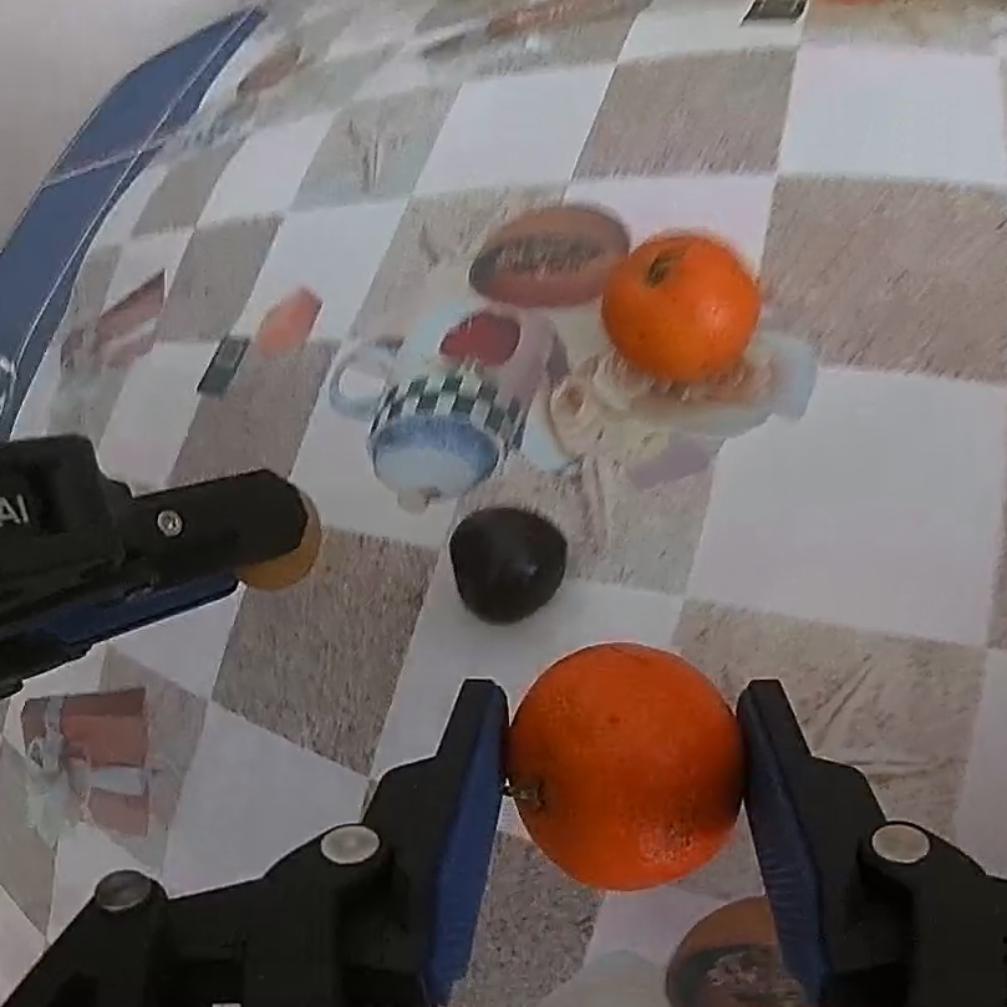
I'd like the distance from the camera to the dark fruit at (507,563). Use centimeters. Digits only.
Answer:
16.6
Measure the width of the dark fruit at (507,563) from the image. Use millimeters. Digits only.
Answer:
26
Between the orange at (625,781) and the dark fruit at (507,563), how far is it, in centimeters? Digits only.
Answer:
7.3
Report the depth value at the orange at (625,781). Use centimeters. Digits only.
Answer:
10.3
